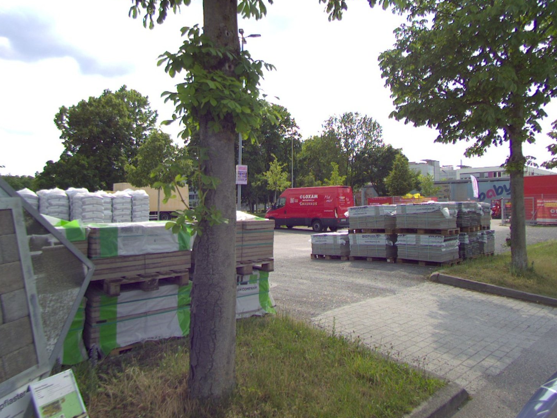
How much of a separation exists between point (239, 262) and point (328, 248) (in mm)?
2468

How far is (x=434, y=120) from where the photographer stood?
308 inches

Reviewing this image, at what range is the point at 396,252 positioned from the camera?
9839mm

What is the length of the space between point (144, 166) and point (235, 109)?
63.6ft

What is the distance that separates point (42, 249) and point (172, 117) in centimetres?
153

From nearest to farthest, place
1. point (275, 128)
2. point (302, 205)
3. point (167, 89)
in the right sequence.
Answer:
point (167, 89)
point (302, 205)
point (275, 128)

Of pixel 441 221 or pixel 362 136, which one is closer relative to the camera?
pixel 441 221

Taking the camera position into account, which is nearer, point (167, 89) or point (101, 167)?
point (167, 89)

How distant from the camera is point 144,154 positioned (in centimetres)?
2016

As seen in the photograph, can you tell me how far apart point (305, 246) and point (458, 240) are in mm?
6210

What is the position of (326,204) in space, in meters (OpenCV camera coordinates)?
(2.68, -0.28, 22.28)

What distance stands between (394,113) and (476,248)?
13.8ft

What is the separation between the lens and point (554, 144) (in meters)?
15.6

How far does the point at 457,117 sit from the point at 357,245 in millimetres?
3911

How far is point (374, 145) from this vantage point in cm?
6839

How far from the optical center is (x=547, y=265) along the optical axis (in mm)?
8189

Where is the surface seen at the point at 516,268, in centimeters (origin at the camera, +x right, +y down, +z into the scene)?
(437, 106, 753)

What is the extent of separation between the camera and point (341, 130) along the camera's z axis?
7712cm

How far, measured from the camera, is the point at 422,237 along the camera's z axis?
8958 millimetres

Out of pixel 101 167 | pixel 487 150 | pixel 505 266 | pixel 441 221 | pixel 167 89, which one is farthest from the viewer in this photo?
pixel 101 167

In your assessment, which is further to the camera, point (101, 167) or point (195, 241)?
point (101, 167)

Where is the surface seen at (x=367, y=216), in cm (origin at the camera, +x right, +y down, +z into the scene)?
(223, 17, 986)

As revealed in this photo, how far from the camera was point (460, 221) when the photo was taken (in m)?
9.57
